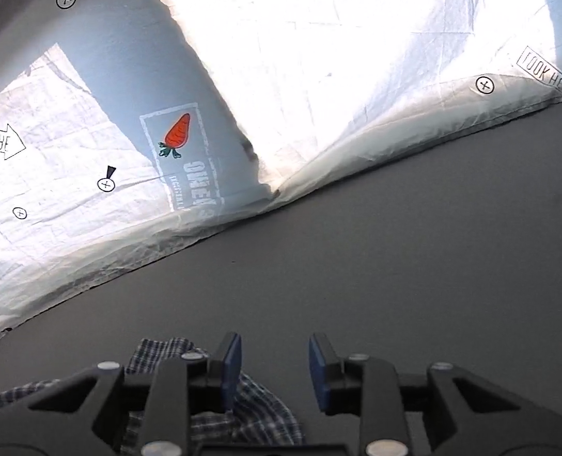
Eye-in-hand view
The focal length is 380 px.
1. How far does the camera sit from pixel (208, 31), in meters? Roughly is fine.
about 0.41 m
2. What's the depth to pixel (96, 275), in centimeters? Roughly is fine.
about 64 cm
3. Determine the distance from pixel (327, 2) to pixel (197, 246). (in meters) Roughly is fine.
about 0.40 m
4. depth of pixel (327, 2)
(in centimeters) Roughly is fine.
about 40 cm
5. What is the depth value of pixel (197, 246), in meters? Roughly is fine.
about 0.58 m
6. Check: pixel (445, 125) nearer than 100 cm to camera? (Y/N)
Y
